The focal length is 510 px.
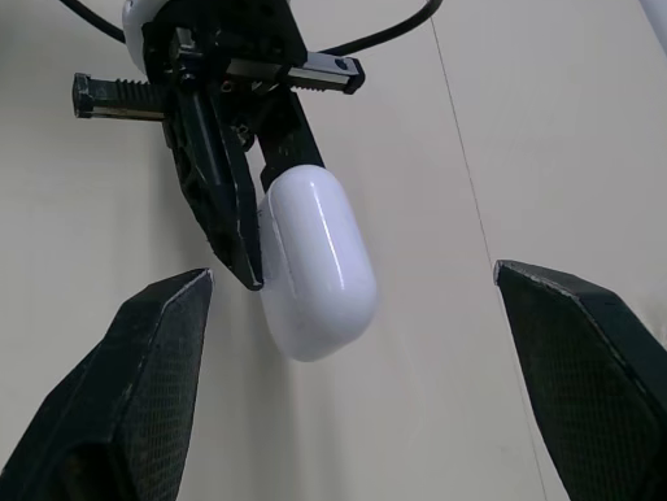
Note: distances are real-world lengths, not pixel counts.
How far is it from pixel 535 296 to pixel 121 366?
0.066 metres

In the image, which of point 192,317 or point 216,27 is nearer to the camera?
point 192,317

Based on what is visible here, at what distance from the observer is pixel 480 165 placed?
0.408 metres

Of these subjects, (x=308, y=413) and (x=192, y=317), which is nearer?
(x=192, y=317)

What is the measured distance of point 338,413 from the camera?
0.277 m

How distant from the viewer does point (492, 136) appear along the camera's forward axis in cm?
42.7

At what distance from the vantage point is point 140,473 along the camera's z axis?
0.063 metres

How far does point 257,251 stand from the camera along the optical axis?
144 mm

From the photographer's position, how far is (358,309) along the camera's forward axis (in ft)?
0.404

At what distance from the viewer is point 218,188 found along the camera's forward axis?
0.486 ft

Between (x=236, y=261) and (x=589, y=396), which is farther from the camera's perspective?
(x=236, y=261)

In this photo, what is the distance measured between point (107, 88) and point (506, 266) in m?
0.140

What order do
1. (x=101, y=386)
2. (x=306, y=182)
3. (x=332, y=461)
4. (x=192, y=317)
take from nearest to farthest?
(x=101, y=386), (x=192, y=317), (x=306, y=182), (x=332, y=461)

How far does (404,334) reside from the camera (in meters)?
0.317

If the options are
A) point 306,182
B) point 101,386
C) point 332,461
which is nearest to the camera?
point 101,386

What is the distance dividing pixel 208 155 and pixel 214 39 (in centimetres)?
3.6

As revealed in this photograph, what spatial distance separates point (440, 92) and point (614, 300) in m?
0.371

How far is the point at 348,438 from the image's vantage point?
0.898 ft

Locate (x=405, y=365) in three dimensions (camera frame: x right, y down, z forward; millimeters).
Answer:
(43, 69, 308)

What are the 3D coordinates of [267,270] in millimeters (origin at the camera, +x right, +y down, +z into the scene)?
(-18, 6, 141)

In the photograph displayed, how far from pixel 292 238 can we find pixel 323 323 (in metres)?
0.025

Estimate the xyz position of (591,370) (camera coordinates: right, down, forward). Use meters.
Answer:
(0.035, 0.016, 0.071)
